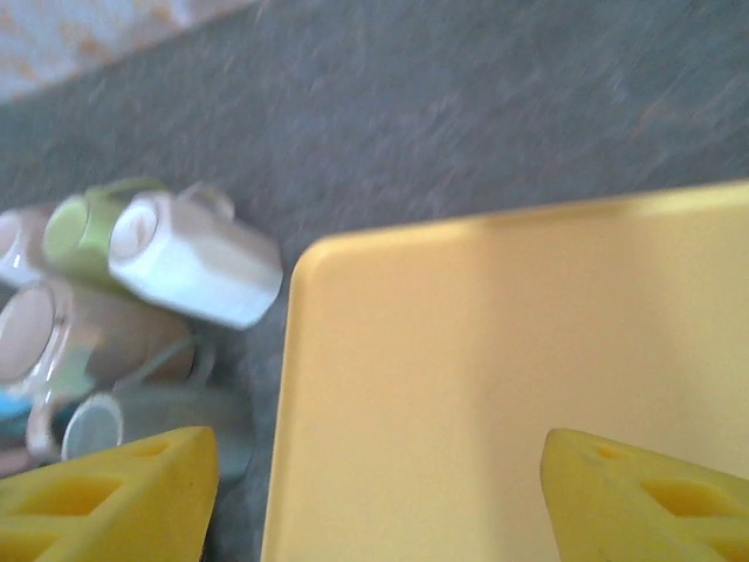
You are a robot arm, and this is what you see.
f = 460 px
When the white faceted mug at column 193, row 264 is dragged toward the photo's centre, which side of it trails, left or right?
left
If this photo were mirrored side-to-side, on which side of centre would the white faceted mug at column 193, row 264 be: right or left?
right
